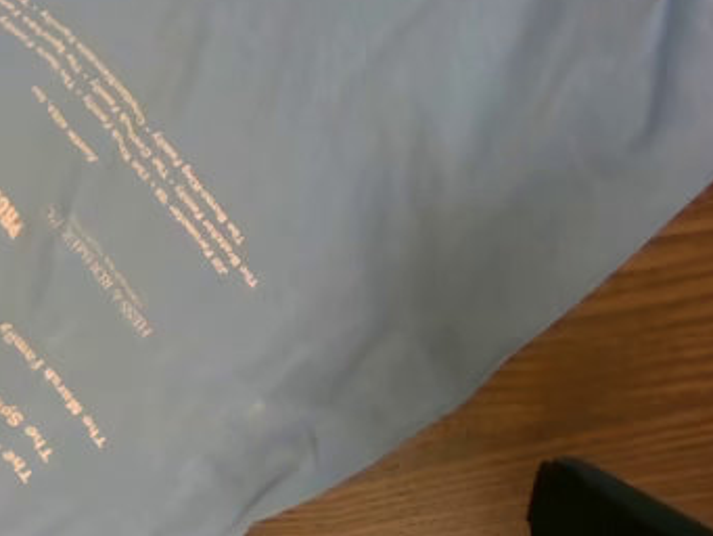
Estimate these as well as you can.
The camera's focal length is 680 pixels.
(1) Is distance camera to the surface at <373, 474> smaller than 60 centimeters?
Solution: Yes
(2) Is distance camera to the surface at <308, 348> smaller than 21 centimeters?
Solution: No
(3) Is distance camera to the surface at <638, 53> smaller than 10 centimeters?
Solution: No
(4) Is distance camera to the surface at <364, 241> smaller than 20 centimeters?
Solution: No
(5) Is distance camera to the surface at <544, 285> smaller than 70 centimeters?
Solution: Yes
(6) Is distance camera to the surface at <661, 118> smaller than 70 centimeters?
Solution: Yes
